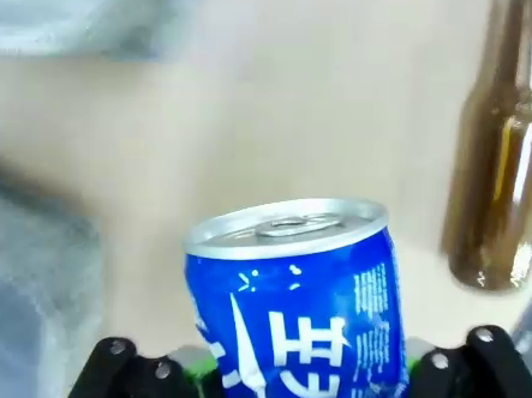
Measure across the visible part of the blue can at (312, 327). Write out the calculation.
Real size ≈ 4.4 cm
Edges: (207, 340), (400, 318)
Size in the image = √((400 − 207)² + (340 − 318)²) = 194 px
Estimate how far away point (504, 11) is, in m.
0.224
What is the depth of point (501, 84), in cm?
20.6
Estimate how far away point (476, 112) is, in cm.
22.9
